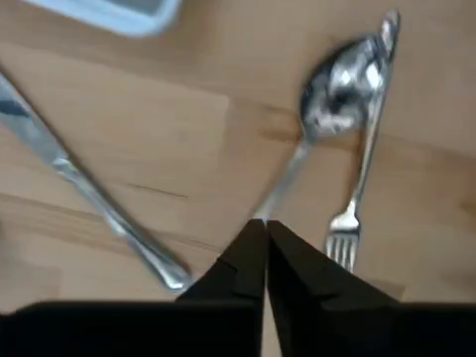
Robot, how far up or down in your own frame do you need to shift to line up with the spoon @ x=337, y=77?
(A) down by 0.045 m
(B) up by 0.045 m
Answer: (B) up by 0.045 m
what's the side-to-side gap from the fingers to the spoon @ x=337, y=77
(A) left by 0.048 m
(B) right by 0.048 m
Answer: (B) right by 0.048 m
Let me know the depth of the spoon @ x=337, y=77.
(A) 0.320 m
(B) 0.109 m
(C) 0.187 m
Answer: (C) 0.187 m
